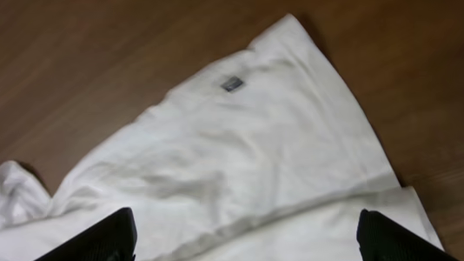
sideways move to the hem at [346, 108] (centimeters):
right: 7.6
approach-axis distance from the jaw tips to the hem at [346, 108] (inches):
5.6
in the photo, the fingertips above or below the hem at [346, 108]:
below
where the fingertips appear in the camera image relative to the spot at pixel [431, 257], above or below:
above
